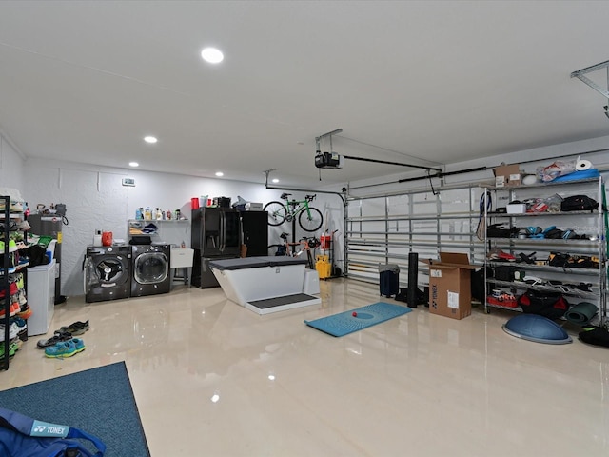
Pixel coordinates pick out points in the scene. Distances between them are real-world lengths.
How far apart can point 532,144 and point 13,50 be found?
630 cm

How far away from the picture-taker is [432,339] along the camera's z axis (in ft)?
12.1

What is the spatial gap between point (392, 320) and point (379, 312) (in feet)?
1.18

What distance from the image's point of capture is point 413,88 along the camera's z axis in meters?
2.82

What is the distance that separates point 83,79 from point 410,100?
123 inches

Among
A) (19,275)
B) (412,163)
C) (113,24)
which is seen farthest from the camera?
(412,163)

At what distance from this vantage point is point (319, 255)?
823cm

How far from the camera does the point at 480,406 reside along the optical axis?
7.54ft

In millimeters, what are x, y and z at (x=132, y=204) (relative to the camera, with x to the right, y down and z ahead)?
(-3846, -543, 6586)

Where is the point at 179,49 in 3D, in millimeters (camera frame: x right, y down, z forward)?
(-928, -1330, 2182)

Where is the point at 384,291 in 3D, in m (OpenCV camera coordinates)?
(1.60, 1.26, 5.86)

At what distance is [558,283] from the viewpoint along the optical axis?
4379 mm

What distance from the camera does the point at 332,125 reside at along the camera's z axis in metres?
3.80

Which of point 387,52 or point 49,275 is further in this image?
point 49,275

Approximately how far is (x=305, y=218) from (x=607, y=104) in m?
6.92

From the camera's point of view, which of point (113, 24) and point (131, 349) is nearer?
point (113, 24)

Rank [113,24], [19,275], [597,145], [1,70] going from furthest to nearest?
[597,145] > [19,275] > [1,70] > [113,24]

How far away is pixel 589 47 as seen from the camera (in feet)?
7.12

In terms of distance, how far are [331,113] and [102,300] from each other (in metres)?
5.31

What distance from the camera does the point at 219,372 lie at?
2.80m

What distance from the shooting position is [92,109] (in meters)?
3.30

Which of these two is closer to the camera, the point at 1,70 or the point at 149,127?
the point at 1,70

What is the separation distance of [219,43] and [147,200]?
5565mm
